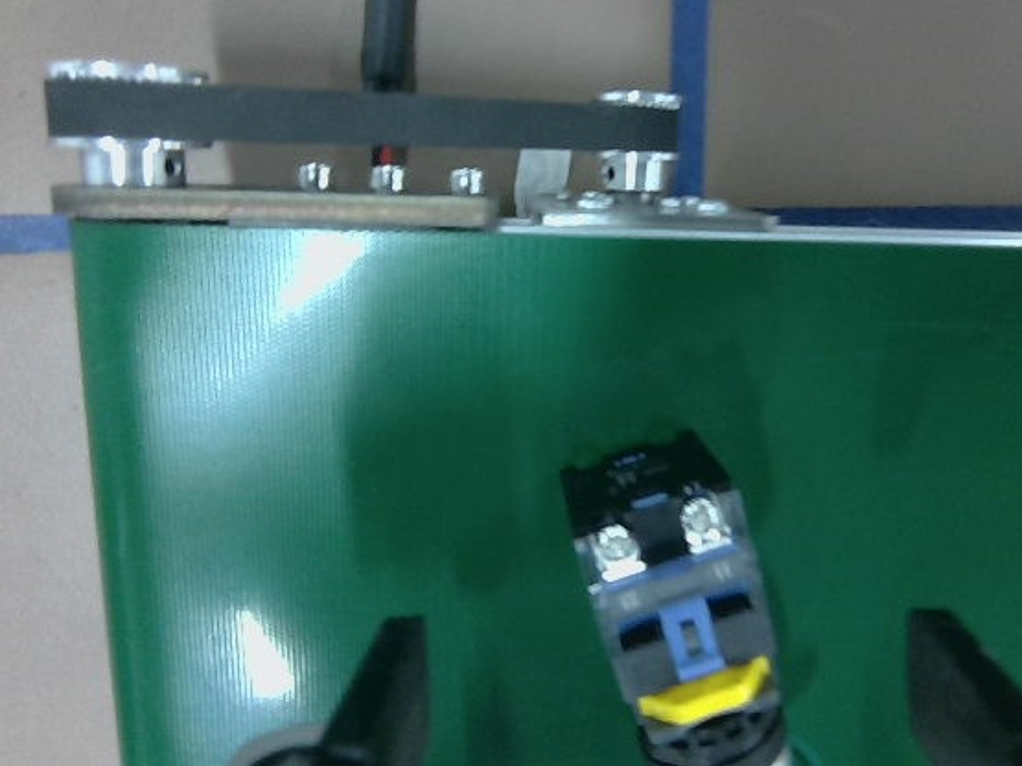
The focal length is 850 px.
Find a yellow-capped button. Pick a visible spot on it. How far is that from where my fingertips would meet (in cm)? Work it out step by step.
Where the fingertips would meet: at (660, 639), depth ≈ 16.0 cm
Yellow-capped button: at (726, 689), depth ≈ 15.9 cm
Ahead = object depth - fingertip depth = 15.9 - 16.0 = -0.1 cm
Right of the fingertips ≈ 1.2 cm
Down from the fingertips ≈ 0.9 cm
Total distance = √(ahead² + right² + down²) = √((-0.1)² + 1.2² + 0.9²) = 1.5 cm
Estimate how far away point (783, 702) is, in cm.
19.4
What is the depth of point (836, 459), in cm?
18.3
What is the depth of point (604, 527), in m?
0.16
